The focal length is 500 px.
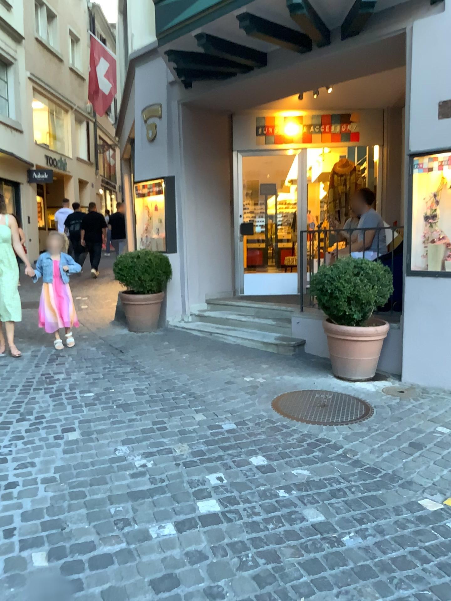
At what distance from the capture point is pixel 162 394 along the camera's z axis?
3.87 meters

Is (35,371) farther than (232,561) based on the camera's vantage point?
Yes

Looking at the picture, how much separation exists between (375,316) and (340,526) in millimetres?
2697

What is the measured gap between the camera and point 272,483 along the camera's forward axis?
8.30 ft

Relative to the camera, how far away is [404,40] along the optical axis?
4148 mm

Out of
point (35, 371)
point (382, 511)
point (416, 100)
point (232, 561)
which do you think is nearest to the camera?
point (232, 561)

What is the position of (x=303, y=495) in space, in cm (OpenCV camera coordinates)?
(38, 97, 242)

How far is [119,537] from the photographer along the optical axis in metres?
2.07

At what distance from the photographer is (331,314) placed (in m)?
4.31

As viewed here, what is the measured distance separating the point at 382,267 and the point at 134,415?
7.75ft

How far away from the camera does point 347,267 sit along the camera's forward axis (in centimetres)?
413

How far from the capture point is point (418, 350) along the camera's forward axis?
416 cm

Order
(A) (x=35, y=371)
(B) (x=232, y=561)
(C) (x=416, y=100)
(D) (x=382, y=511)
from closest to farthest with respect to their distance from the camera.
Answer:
(B) (x=232, y=561), (D) (x=382, y=511), (C) (x=416, y=100), (A) (x=35, y=371)

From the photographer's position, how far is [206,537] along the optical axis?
2.08 meters

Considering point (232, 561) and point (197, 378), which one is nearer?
point (232, 561)

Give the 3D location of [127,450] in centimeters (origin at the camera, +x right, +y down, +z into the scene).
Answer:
(-56, 90, 288)

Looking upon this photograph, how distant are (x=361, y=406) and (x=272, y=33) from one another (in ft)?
11.1

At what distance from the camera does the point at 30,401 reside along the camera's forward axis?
366cm

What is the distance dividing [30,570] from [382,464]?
5.99 ft

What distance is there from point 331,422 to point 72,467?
167 centimetres

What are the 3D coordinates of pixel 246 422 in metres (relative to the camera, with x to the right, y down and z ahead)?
(0.15, 0.85, 3.33)

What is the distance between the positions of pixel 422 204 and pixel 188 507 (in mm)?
3103

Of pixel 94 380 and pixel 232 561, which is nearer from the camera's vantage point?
pixel 232 561
